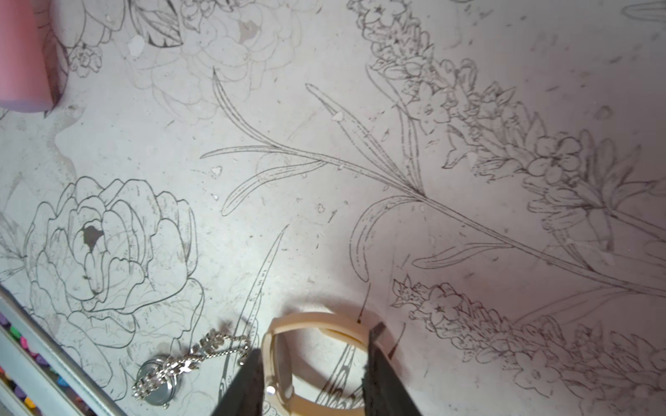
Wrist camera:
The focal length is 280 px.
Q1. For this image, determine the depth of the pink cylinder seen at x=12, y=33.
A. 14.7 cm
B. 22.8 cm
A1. A. 14.7 cm

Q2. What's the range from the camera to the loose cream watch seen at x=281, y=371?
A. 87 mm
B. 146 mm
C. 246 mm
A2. B. 146 mm

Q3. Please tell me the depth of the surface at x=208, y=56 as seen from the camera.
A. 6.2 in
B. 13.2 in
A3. A. 6.2 in

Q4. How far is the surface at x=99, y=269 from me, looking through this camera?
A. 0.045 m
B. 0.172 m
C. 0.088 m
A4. B. 0.172 m

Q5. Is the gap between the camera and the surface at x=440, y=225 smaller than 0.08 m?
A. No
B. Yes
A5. A. No

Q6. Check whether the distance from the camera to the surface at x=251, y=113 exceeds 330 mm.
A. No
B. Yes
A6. A. No

